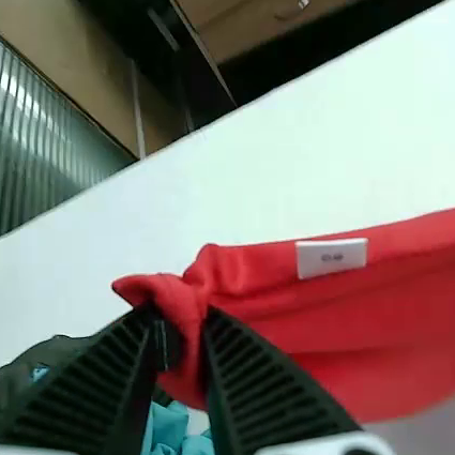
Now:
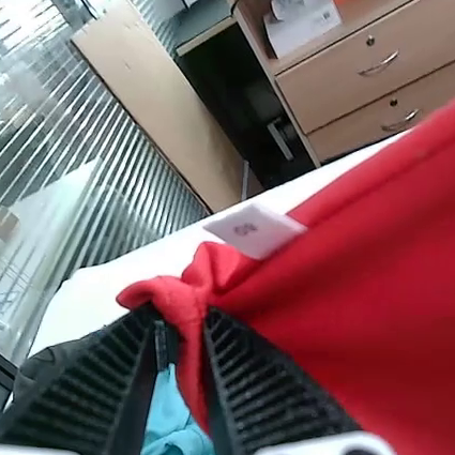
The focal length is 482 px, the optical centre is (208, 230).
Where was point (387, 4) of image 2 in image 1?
out of view
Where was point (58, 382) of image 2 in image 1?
on the gripper
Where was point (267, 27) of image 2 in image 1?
out of view
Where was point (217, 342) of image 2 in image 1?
on the gripper
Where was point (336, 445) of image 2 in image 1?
on the gripper
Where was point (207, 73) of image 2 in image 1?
out of view
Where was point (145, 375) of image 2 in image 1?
on the gripper
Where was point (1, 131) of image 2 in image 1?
out of view
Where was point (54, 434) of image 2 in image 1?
on the gripper
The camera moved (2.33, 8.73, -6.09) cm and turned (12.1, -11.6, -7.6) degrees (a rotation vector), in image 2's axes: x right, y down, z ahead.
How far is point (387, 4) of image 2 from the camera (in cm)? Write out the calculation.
In image 1: out of view, so can't triangulate
Estimated depth ~ 158.1 cm
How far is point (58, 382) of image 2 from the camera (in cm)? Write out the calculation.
In image 1: it moves with the camera, so can't triangulate
Estimated depth ~ 9.2 cm
